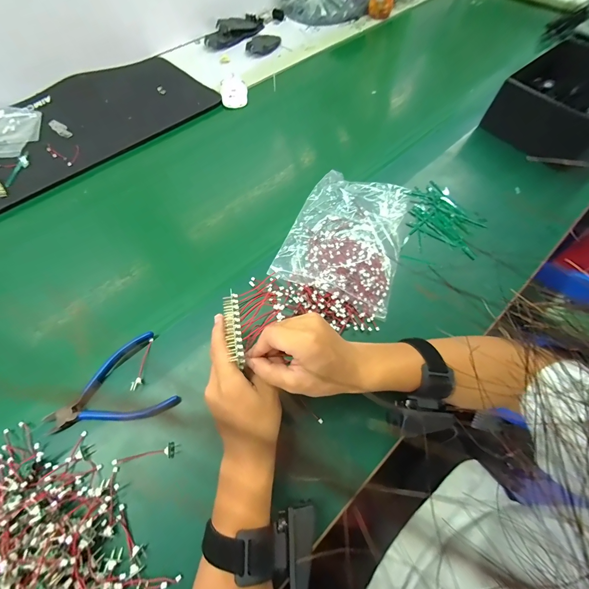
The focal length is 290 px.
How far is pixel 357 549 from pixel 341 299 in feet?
1.239

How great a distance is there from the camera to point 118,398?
347mm

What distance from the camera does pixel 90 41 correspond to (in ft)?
2.551

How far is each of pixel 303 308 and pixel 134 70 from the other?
2.608ft

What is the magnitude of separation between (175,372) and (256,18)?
101.2 centimetres

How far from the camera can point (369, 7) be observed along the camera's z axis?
2.705ft

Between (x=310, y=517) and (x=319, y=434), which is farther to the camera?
(x=319, y=434)

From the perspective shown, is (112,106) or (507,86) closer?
(507,86)

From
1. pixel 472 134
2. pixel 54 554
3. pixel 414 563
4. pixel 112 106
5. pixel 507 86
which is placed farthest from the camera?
pixel 112 106

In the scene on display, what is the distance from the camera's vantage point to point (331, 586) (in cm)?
39.9

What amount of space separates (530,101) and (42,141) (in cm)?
93.4

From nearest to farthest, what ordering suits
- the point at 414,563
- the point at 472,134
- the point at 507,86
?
the point at 414,563, the point at 507,86, the point at 472,134

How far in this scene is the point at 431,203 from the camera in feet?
1.593

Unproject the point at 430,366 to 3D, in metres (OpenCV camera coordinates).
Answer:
(0.147, 0.078, 0.309)

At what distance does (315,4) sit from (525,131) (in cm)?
68.4

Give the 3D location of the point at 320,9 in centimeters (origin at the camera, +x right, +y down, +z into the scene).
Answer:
(7.2, -80.7, 80.7)

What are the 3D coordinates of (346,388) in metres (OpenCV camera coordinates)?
(0.051, 0.093, 0.283)

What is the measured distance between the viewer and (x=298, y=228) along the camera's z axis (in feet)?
1.444

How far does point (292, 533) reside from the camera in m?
0.264

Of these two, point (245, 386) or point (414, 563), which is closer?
point (245, 386)

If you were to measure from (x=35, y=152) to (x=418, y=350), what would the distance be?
777 mm

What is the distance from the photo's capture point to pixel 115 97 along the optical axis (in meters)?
0.654

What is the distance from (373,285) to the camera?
0.407 meters
